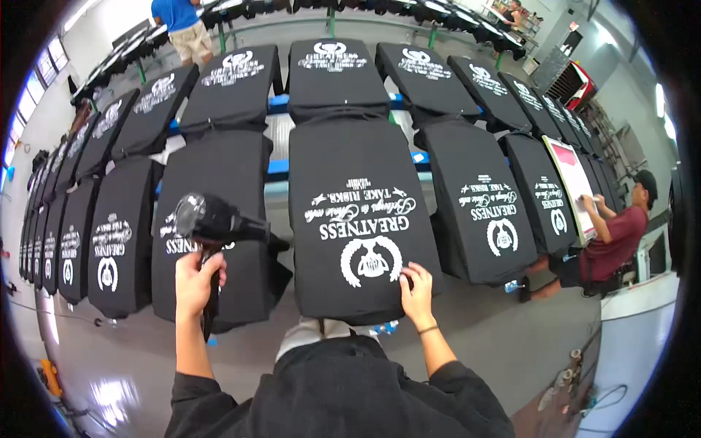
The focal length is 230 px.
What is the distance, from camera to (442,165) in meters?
0.729

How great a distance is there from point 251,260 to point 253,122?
20.11 inches

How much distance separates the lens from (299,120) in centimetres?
76.6

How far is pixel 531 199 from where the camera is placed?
2.475 feet

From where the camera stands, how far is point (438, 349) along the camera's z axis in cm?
40.7

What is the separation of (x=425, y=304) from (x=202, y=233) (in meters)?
0.483

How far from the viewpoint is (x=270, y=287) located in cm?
61.6

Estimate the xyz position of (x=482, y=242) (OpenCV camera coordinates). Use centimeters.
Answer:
(47.1, 7.6, 65.8)

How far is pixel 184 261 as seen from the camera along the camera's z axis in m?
0.293

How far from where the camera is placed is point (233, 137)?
0.700 m

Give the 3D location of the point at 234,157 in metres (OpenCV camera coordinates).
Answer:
(-0.368, -0.207, 0.671)

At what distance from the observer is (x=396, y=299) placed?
585 millimetres

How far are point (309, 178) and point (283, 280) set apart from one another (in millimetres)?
342

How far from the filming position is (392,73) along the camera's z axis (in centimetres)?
96.5

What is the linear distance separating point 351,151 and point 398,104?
0.454 m

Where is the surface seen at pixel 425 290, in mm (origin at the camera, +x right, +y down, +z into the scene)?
(196, 171, 499)
